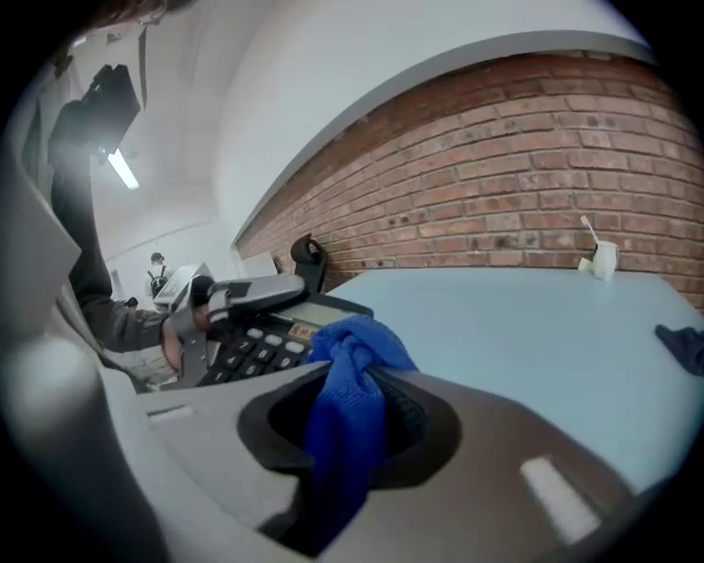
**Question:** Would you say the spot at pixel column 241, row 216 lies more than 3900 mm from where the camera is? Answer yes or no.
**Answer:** No.

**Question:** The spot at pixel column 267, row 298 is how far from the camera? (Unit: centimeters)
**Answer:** 15.4 cm.

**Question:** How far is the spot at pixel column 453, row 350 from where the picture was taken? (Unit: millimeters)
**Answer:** 248 mm.

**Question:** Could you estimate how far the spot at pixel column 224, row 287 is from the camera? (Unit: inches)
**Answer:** 6.1 in.

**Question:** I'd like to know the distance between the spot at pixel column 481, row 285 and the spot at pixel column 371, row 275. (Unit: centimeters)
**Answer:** 45.5 cm.

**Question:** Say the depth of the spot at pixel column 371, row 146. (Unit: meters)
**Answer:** 0.589 m.

